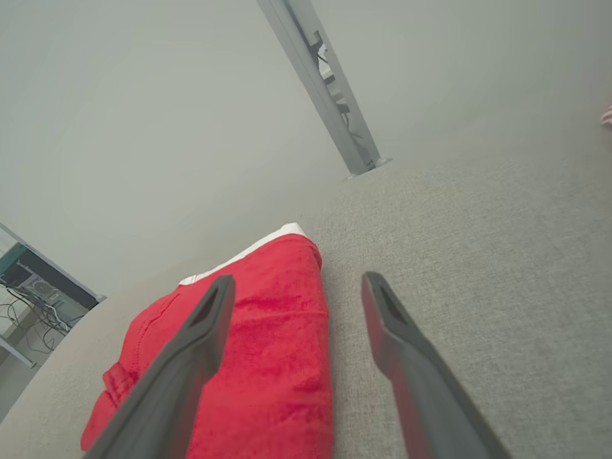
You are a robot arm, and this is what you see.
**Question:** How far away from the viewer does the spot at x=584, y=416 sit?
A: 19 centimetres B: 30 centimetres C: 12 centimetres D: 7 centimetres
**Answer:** C

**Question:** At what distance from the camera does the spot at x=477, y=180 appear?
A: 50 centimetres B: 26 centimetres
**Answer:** B

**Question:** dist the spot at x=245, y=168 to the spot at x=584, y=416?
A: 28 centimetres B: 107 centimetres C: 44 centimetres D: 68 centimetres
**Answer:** D

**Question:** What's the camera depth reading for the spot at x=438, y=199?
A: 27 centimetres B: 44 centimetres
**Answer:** A

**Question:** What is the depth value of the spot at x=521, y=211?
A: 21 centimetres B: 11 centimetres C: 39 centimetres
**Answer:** A

